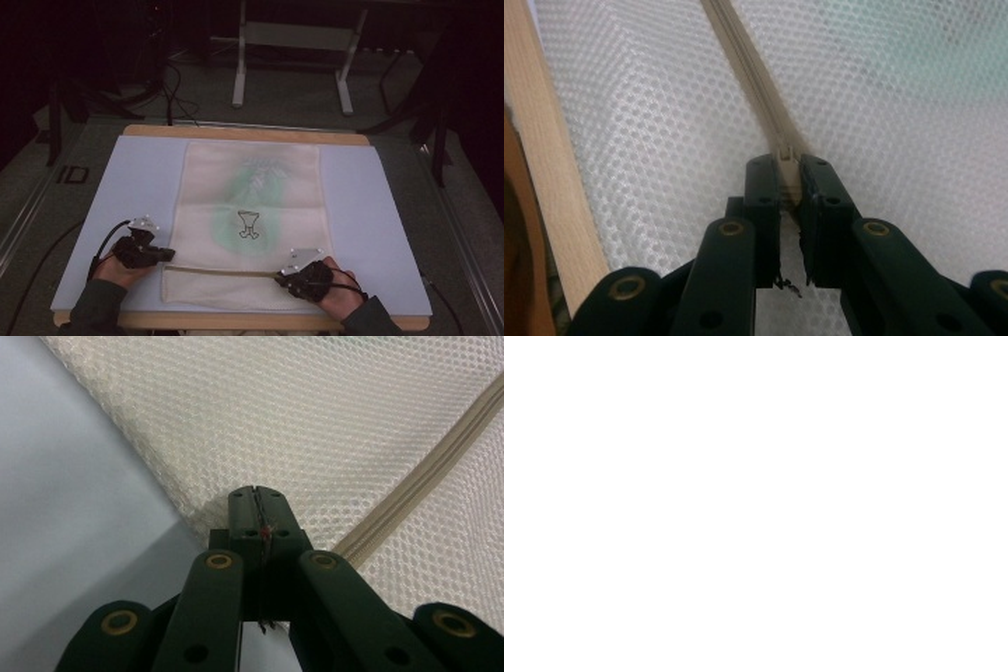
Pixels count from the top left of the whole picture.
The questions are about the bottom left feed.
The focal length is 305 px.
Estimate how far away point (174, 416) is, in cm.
11.5
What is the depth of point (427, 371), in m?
0.162
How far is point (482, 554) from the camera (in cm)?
13.8
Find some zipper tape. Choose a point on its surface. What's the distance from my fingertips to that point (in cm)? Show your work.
Where the fingertips would meet: at (251, 524), depth: about 11.4 cm
Zipper tape: at (433, 462), depth: about 14.5 cm
Ahead = object depth - fingertip depth = 14.5 - 11.4 = 3.1 cm
Right of the fingertips: about 9.0 cm
Down from the fingertips: about -2.7 cm
Total distance = sqrt(ahead^2 + right^2 + down^2) = sqrt(3.1^2 + 9.0^2 + (-2.7)^2) = 9.9 cm
